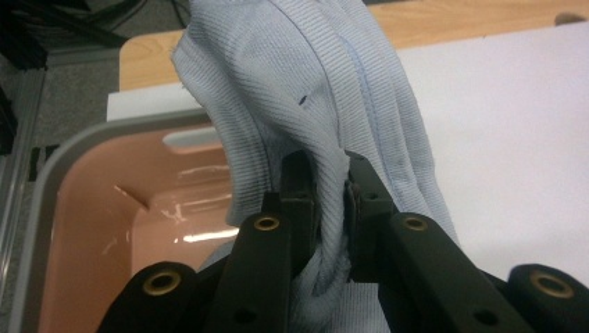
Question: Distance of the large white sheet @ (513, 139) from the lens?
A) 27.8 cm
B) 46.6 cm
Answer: A) 27.8 cm

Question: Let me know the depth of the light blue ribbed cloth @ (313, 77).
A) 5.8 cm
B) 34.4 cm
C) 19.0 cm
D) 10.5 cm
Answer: D) 10.5 cm

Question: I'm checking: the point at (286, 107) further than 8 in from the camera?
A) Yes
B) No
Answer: B) No

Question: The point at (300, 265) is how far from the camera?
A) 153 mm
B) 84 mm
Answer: B) 84 mm

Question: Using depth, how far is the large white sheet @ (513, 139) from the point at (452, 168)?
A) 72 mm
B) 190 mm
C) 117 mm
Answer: A) 72 mm

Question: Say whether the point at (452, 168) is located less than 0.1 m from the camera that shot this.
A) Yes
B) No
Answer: B) No

